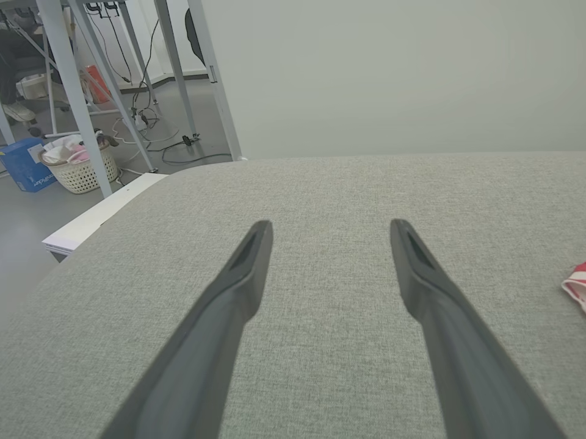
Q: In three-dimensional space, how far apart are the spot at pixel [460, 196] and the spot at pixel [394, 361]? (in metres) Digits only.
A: 0.194
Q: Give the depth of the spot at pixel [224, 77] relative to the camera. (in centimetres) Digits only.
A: 64.4
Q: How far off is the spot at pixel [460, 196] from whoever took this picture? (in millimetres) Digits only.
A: 293
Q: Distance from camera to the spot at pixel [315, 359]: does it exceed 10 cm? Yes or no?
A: yes
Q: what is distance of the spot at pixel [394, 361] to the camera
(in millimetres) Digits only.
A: 182
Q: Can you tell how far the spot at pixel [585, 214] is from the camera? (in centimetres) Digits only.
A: 24.3
